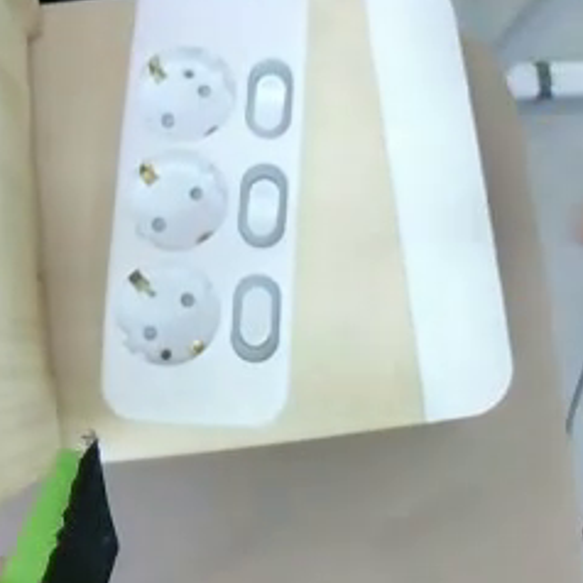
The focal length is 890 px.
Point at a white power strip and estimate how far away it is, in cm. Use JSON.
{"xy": [197, 331], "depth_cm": 31.4}
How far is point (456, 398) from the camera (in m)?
0.36
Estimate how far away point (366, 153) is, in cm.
37.5
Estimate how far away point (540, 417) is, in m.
0.41
